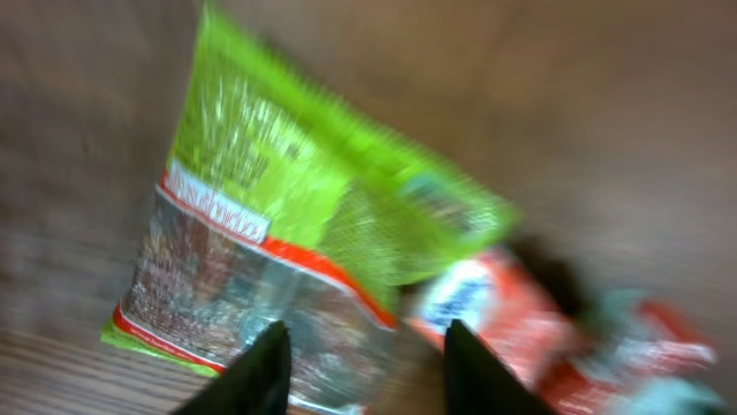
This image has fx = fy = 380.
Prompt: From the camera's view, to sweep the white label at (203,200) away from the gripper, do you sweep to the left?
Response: yes

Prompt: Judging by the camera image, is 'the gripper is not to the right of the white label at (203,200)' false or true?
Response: false

